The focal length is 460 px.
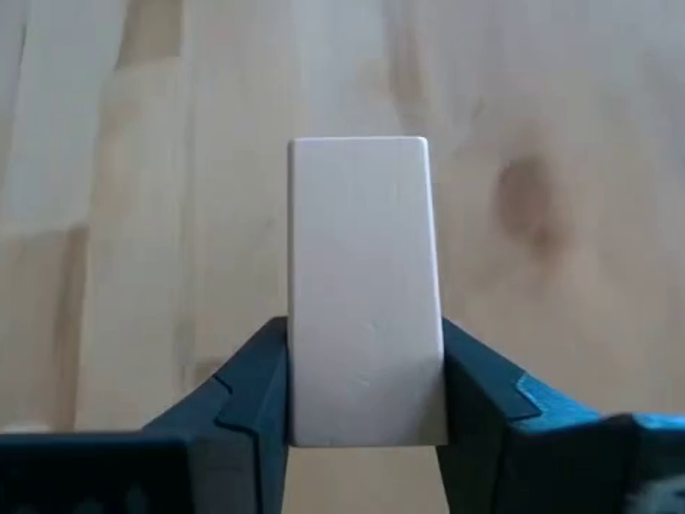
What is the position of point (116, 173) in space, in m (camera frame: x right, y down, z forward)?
(-0.090, -0.033, 0.177)

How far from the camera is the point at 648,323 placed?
0.132 m

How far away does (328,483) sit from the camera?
0.132m

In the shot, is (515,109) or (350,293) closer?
(350,293)

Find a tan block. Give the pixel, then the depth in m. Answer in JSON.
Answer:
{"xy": [364, 291], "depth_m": 0.088}

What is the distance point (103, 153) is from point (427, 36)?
13.4 centimetres

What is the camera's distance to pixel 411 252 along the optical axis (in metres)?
0.090

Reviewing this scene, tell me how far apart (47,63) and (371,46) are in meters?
0.150

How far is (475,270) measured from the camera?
0.471ft

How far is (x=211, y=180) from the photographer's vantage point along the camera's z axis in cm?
16.9

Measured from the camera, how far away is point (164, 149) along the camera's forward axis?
0.177 metres

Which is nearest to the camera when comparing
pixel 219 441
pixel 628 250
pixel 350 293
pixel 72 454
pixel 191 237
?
pixel 72 454

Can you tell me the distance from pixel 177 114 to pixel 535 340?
0.499 ft

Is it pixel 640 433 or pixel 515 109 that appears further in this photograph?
pixel 515 109

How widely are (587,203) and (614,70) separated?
0.048 meters

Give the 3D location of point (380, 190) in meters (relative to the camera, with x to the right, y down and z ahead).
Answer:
(0.007, -0.013, 0.093)

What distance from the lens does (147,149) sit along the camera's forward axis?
0.178 m

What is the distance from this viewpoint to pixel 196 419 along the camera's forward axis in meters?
0.061
